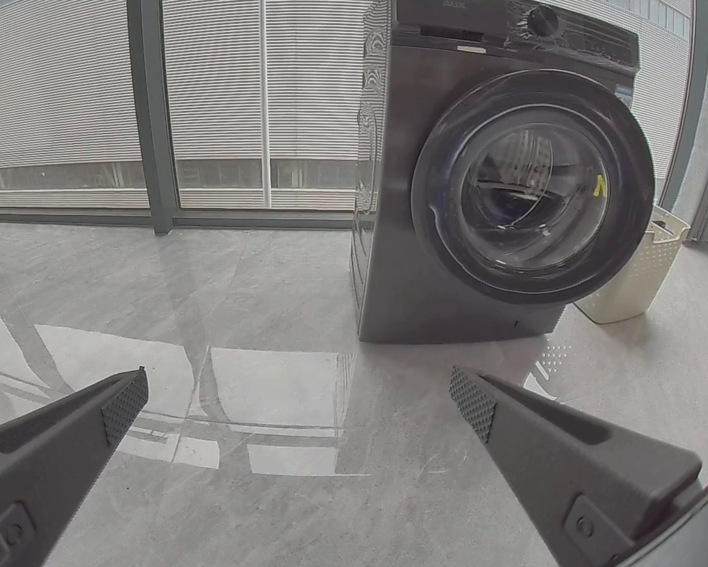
<question>What's the front-to-back distance from the machine near x=492, y=156 to pixel x=82, y=309, relative to the camera in centimetres?</question>
<answer>22.0</answer>
<question>For this image, is the camera closer to pixel x=468, y=186 or not, when compared with pixel x=10, y=201?</question>
<answer>Yes</answer>
<question>So how far away from us is pixel x=276, y=442 in this picture in centimetres?</question>
<answer>64.7</answer>
<question>How far back from the lens is pixel x=277, y=108 in centimetres?</question>
<answer>114.7</answer>
